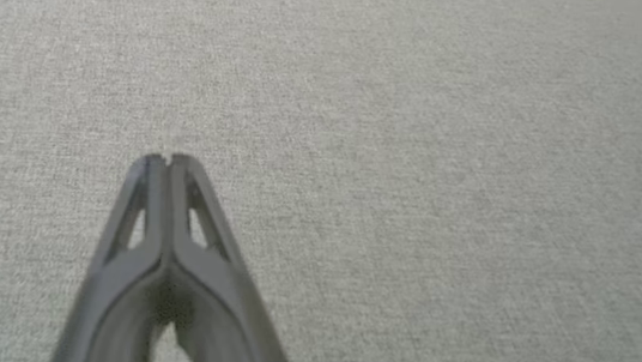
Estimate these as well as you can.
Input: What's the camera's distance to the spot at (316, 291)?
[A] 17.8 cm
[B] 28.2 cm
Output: A
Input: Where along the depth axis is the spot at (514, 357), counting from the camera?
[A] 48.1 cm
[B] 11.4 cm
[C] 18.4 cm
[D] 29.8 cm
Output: C
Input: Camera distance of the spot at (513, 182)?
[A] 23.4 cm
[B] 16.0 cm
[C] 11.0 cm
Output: A
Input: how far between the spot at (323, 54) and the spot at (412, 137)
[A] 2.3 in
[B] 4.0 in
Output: A
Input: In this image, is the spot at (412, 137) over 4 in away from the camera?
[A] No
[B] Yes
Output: B
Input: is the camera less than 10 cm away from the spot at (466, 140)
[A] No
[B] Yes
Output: A
